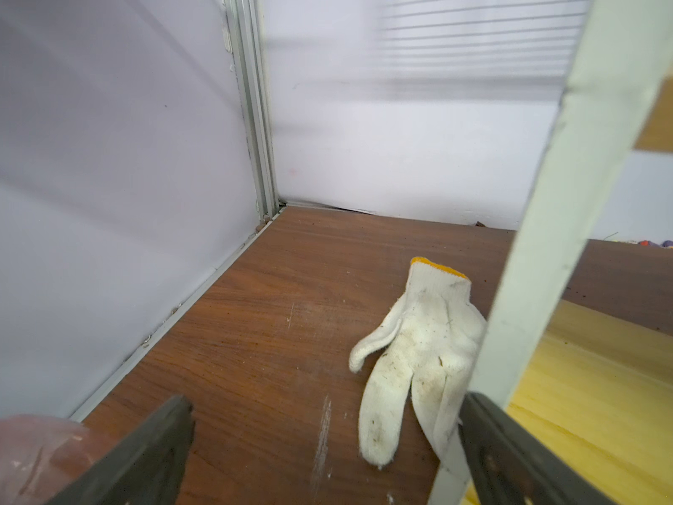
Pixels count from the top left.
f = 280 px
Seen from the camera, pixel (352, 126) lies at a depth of 451 millimeters.
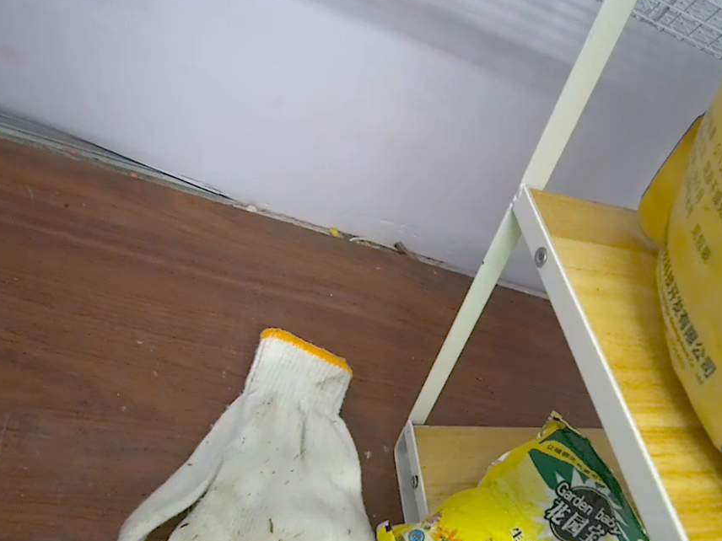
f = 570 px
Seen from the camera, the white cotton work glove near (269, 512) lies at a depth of 308 millimeters.
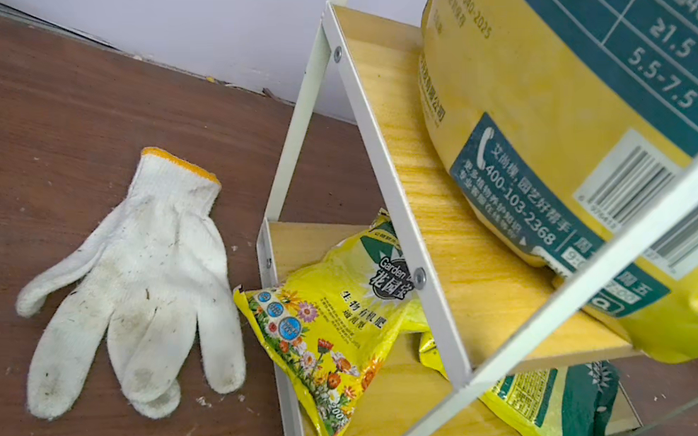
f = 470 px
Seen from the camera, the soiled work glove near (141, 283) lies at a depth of 331 millimeters.
